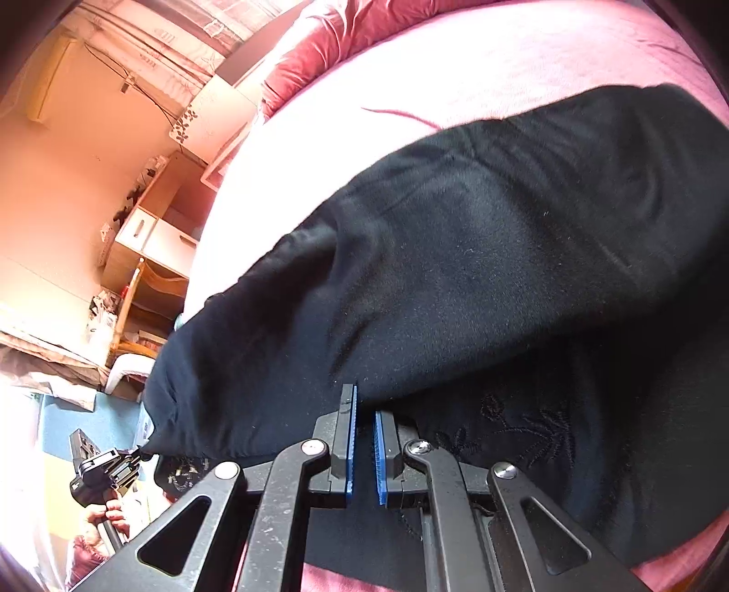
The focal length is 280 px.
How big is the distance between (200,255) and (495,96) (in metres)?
0.554

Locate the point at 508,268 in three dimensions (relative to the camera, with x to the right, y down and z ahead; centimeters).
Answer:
(5.5, -1.9, 9.5)

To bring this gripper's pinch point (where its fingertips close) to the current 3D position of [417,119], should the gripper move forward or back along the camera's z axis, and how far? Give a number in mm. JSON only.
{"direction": "forward", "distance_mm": 87}

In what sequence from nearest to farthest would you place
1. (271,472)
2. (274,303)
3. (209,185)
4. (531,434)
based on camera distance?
(271,472) < (531,434) < (274,303) < (209,185)

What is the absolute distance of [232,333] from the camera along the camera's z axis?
0.165m

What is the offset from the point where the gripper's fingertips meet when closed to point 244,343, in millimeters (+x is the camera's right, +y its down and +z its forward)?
(-74, -21, 34)

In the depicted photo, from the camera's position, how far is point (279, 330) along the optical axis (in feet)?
0.509

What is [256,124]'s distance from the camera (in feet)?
2.982

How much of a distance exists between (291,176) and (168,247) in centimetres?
136.8

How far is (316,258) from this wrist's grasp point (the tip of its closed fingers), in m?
0.076

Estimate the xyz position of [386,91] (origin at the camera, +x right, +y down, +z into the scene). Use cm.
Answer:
(3.2, -31.1, 29.0)

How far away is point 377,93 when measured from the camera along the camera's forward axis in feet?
1.000

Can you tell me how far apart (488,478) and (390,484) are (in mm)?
28

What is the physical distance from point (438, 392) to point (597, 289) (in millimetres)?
84

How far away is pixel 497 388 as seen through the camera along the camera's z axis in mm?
111

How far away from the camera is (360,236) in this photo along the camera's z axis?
0.141 m

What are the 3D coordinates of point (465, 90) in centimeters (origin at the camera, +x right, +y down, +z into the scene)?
(10.3, -22.9, 19.7)

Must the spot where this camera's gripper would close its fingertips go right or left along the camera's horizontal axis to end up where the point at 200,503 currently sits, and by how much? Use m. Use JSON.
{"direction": "left", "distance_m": 0.044}

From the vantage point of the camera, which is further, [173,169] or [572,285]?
[173,169]

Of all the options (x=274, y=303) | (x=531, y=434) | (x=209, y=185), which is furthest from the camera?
(x=209, y=185)

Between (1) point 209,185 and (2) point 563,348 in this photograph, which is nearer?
(2) point 563,348

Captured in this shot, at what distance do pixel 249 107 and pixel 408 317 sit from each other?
6.081 ft

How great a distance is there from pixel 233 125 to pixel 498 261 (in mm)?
1926

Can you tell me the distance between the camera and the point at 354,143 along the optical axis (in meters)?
0.266

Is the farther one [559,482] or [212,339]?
[212,339]

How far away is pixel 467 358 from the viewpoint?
95mm

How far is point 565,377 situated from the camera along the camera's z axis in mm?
93
